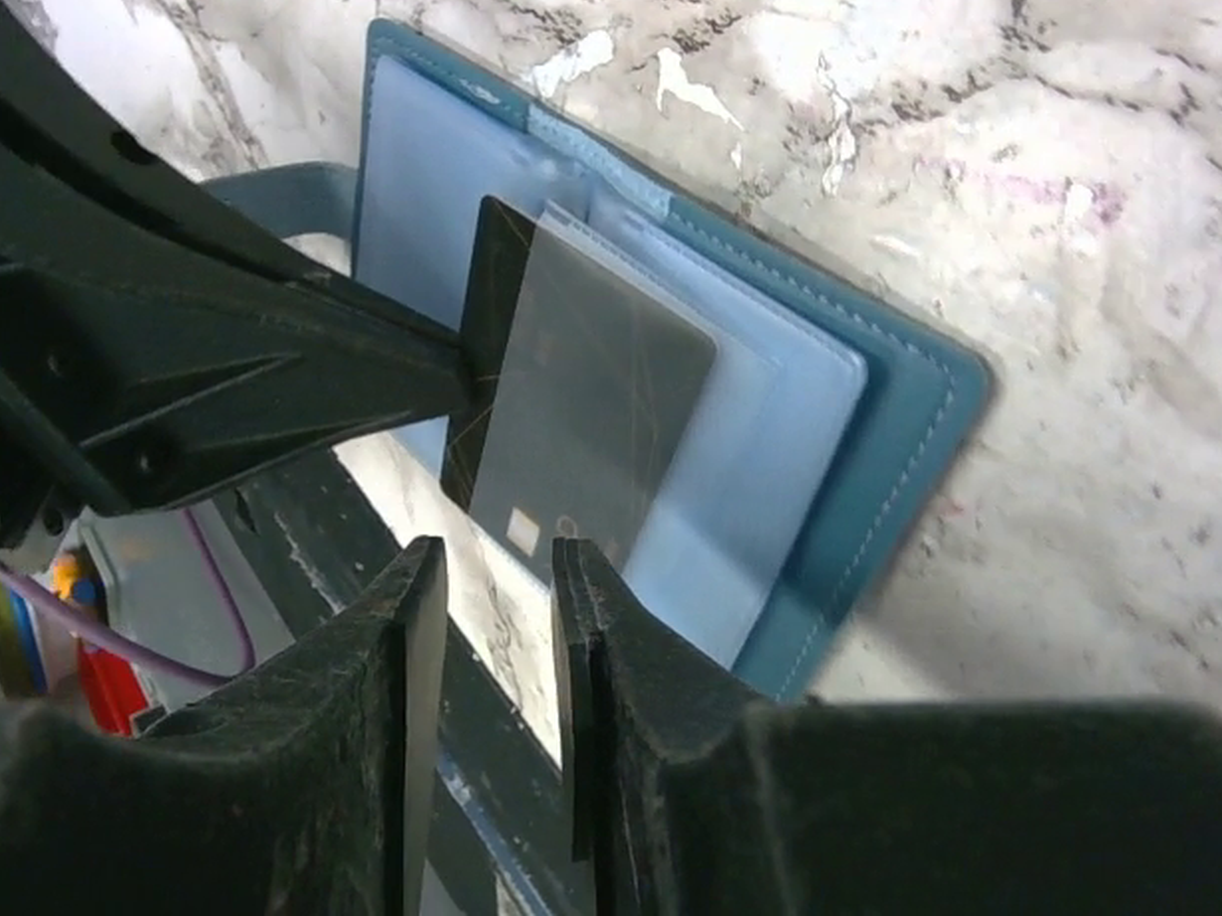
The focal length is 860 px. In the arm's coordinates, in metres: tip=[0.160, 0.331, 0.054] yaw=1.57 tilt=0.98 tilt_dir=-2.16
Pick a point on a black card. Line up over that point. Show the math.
Black card: pixel (607, 358)
Going straight down, the gripper lands at: (633, 498)
Error right in the image: about -0.007 m
Error up in the image: about 0.028 m
Image right, in the arm's axes = (cos(yaw), sin(yaw)) = (cos(1.57), sin(1.57)) = (0.001, 1.000)
Image up, in the arm's axes = (-sin(yaw), cos(yaw)) = (-1.000, 0.001)
Move = error right * image right + error up * image up = -0.007 * (0.001, 1.000) + 0.028 * (-1.000, 0.001) = (-0.028, -0.007) m
Goal = tip + move = (0.160, 0.331) + (-0.028, -0.007) = (0.132, 0.324) m
Distance to move = sqrt((-0.028)^2 + (-0.007)^2) = 0.029 m
Lined up to begin with (within 0.02 m)? 0.029 >= 0.02, so no
